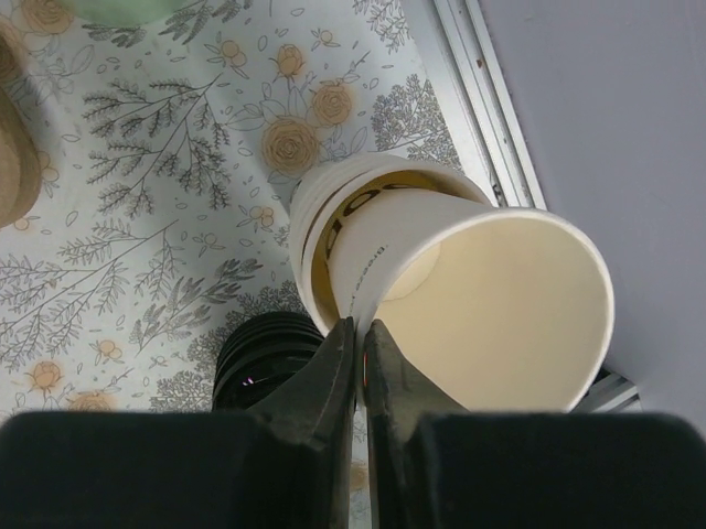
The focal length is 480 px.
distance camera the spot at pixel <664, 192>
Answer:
approx. 11.9 inches
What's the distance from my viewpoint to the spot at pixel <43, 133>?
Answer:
approx. 11.8 inches
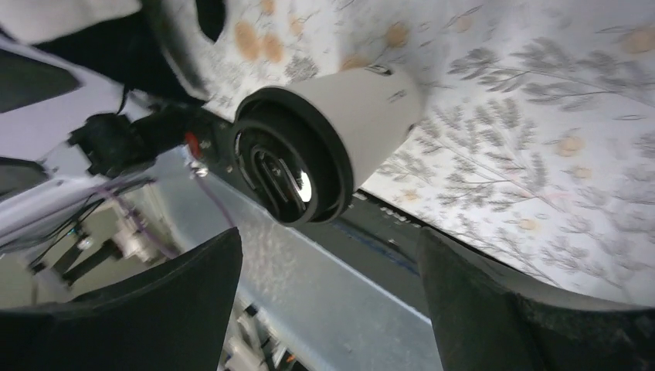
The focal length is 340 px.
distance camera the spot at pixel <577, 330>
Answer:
approx. 2.0 inches
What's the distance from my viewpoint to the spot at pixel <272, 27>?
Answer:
approx. 12.6 inches
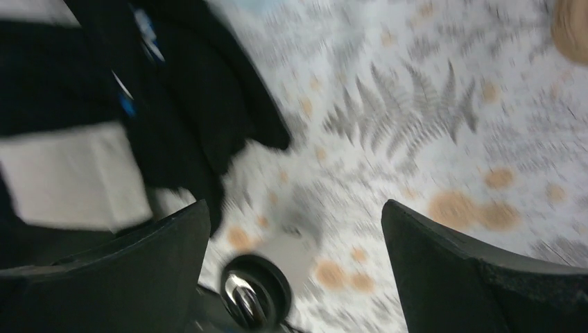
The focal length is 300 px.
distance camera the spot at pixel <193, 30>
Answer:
approx. 13.9 inches
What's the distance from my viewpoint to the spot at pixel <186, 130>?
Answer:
approx. 15.0 inches
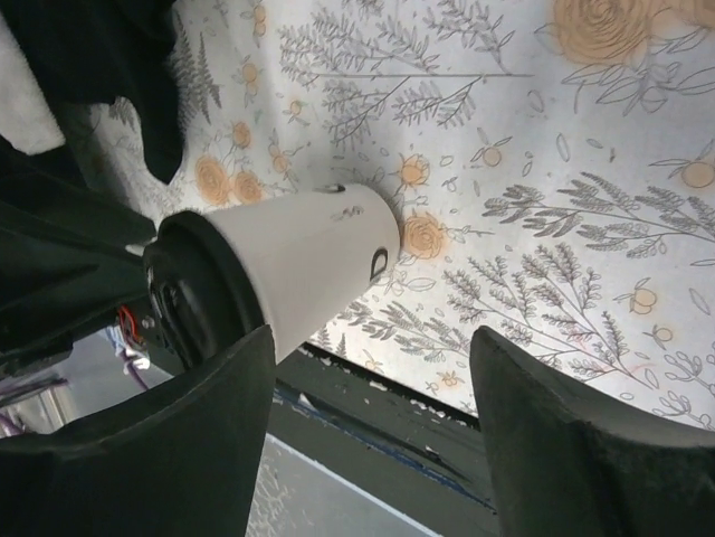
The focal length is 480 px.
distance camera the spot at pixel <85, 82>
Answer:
approx. 15.5 inches
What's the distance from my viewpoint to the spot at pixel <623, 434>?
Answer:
approx. 2.5 inches
